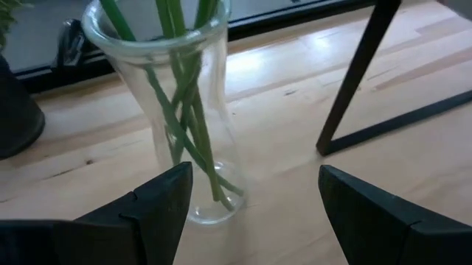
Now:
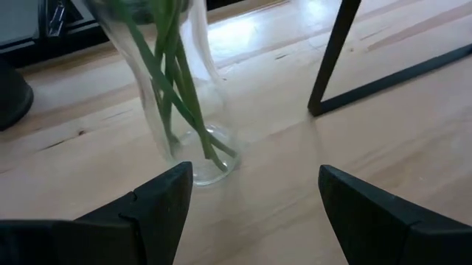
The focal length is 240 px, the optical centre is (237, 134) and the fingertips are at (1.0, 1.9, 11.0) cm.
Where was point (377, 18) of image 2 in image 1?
[384, 58]
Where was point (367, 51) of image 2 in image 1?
[375, 90]
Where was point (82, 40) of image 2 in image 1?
[97, 69]
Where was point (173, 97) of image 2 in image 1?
[185, 141]
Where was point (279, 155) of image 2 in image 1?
[287, 196]
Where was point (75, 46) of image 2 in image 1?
[90, 73]
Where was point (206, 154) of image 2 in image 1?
[215, 194]
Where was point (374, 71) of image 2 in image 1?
[383, 111]
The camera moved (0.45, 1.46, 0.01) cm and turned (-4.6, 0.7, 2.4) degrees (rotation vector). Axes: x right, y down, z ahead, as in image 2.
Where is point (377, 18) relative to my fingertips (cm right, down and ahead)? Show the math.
Same point in image 1: (384, 58)
Lens distortion: small, but the shift is too small to rely on once the turn is undone
Estimated depth ≈ 26.7 cm
Right of the camera ≈ 15.8 cm
Down from the camera ≈ -13.2 cm
From the fingertips = (right, down, depth) - fingertips = (15.8, -13.2, 26.7) - (1.0, 1.9, 11.0) = (14.8, -15.1, 15.7) cm
Between the fingers? no
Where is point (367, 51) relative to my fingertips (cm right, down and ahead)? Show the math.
Same point in image 1: (375, 90)
Lens distortion: small, but the shift is too small to rely on once the turn is undone
Estimated depth ≈ 24.2 cm
Right of the camera ≈ 13.3 cm
Down from the camera ≈ -8.5 cm
From the fingertips = (right, down, depth) - fingertips = (13.3, -8.5, 24.2) - (1.0, 1.9, 11.0) = (12.3, -10.4, 13.2) cm
Between the fingers? no
